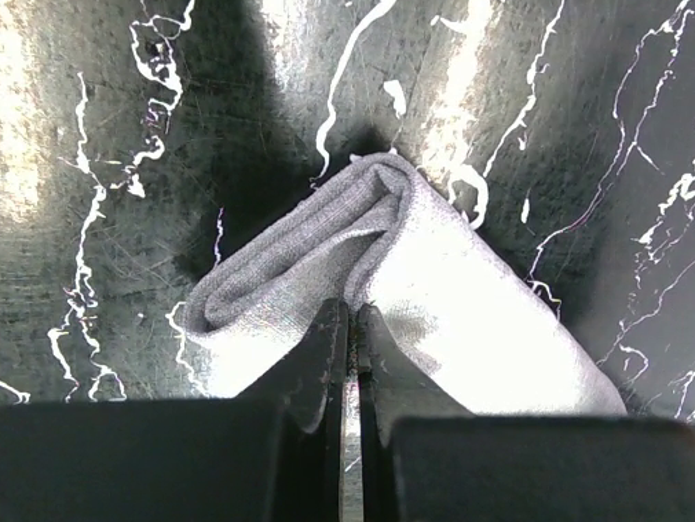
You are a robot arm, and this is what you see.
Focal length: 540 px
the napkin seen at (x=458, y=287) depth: 16.3 centimetres
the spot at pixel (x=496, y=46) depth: 14.5 centimetres
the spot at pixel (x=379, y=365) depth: 10.2 centimetres
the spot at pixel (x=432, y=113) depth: 15.2 centimetres
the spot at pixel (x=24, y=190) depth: 13.3 centimetres
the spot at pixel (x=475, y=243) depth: 16.1 centimetres
